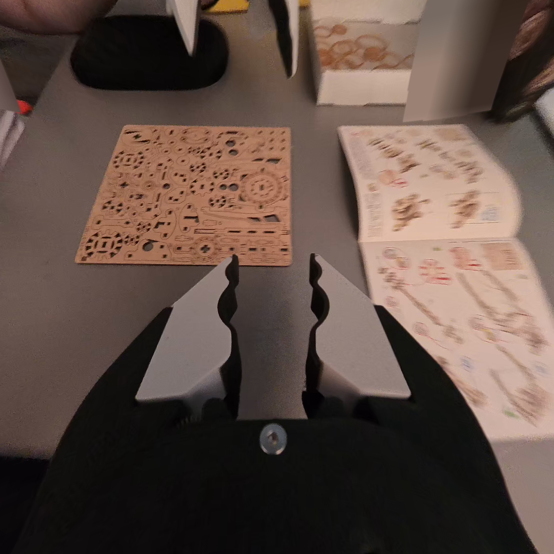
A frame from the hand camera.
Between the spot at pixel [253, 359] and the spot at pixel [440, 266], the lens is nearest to the spot at pixel [253, 359].
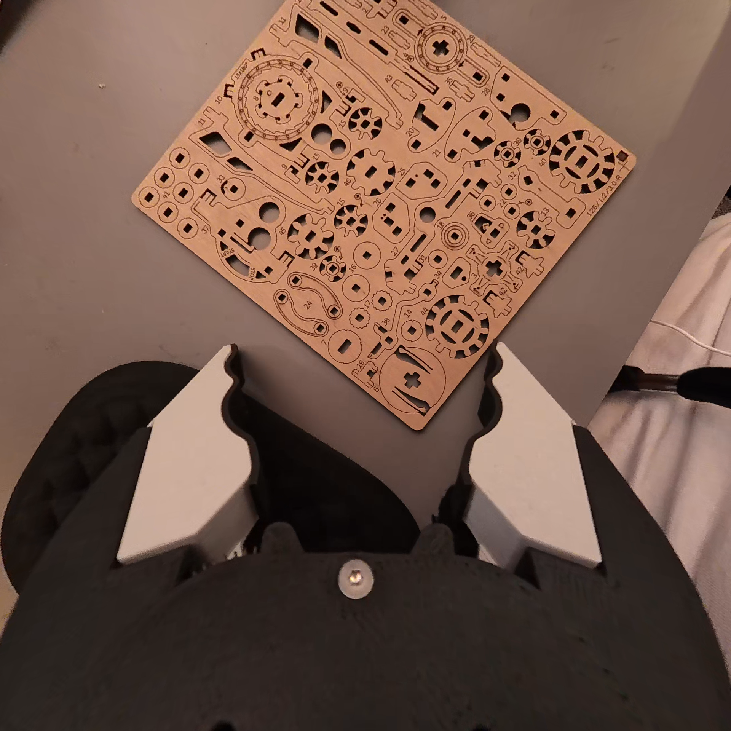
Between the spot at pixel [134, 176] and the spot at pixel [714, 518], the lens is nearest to the spot at pixel [714, 518].
